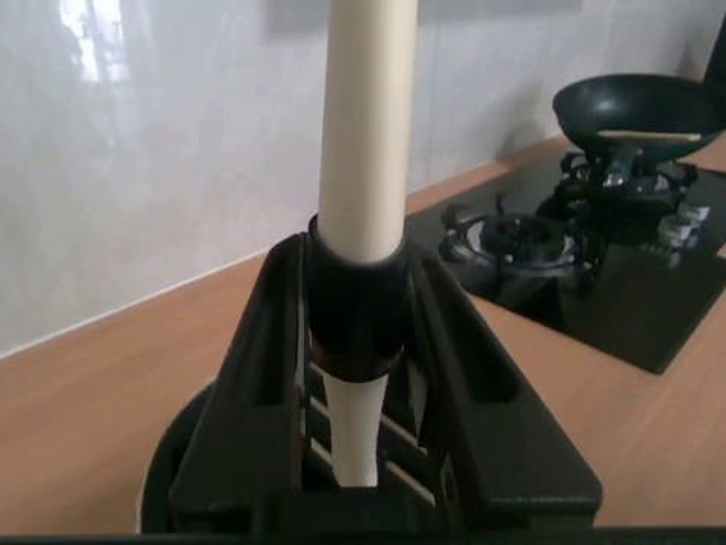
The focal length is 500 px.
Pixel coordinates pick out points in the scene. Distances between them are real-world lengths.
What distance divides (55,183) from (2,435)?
0.258 metres

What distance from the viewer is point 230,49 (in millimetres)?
597

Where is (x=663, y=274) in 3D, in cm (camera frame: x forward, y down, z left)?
(67.5, 0.3, -38.2)

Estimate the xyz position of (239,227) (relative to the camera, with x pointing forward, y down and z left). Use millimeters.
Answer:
(708, -65, 182)

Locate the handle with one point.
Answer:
[366,123]

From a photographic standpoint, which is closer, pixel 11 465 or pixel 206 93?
pixel 11 465

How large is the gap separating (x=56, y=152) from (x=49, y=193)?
45 mm

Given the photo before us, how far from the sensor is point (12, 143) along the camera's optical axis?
18.03 inches

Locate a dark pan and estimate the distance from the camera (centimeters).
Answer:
(645, 103), 103.8 centimeters

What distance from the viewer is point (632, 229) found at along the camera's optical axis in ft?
2.582

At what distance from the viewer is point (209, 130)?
616 millimetres

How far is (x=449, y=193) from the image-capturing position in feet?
3.217

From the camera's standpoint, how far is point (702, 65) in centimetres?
190.6

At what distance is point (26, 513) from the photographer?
1.129 ft

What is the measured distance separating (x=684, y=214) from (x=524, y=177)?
312 millimetres

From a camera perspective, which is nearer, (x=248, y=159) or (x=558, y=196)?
(x=248, y=159)

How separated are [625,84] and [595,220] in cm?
41.2

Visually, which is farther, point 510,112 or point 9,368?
point 510,112

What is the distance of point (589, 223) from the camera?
2.634 ft
